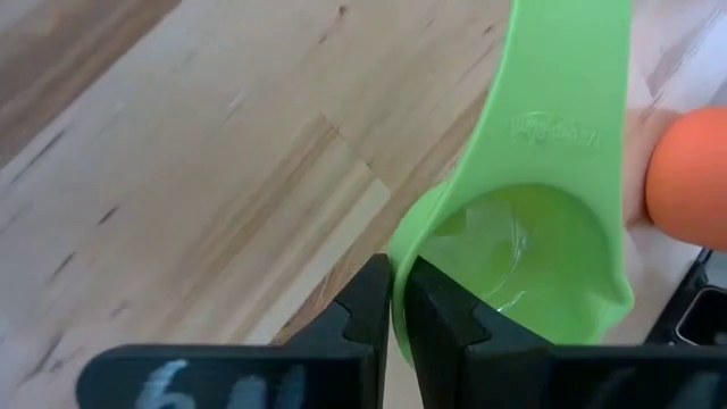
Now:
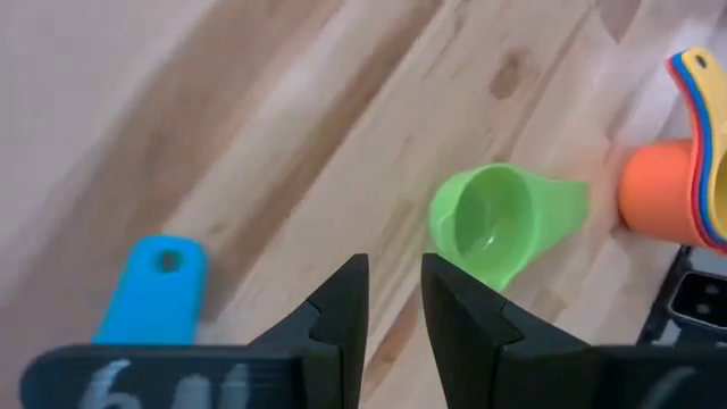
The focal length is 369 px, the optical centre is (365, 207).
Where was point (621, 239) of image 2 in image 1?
[638, 236]
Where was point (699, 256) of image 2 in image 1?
[715, 269]
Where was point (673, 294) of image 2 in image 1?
[683, 314]
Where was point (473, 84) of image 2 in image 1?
out of view
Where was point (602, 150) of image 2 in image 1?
[640, 108]
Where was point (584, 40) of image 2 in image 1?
out of view
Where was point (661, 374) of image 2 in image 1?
on the gripper
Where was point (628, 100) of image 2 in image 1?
[686, 43]
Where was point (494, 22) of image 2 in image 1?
out of view
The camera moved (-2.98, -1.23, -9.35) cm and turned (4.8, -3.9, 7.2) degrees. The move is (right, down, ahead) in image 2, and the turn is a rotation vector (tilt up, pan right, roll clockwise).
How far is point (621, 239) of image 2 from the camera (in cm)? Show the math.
In image 1: (638, 236)
Lens distortion: small
With the camera's turn undone = (638, 236) rotated by (-4.8, 3.9, -7.2) degrees = (685, 231)
Parallax in x = 685 - 621 = 64 px
Pixels from centre = 685 - 365 = 320 px
Depth = (focal length · move right - pixels from centre · move ahead) / parallax = (369 · (-2.98) - 320 · (-9.35)) / 64 = (-1099.62 - (-2992)) / 64 = 1892.38 / 64 = 29.6 cm
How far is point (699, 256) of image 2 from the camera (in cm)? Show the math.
In image 1: (715, 269)
Lens distortion: small
With the camera's turn undone = (715, 269) rotated by (-4.8, 3.9, -7.2) degrees = (779, 257)
Parallax in x = 779 - 699 = 80 px
Pixels from centre = 779 - 365 = 414 px
Depth = (focal length · move right - pixels from centre · move ahead) / parallax = (369 · (-2.98) - 414 · (-9.35)) / 80 = (-1099.62 - (-3870.9)) / 80 = 2771.28 / 80 = 34.6 cm
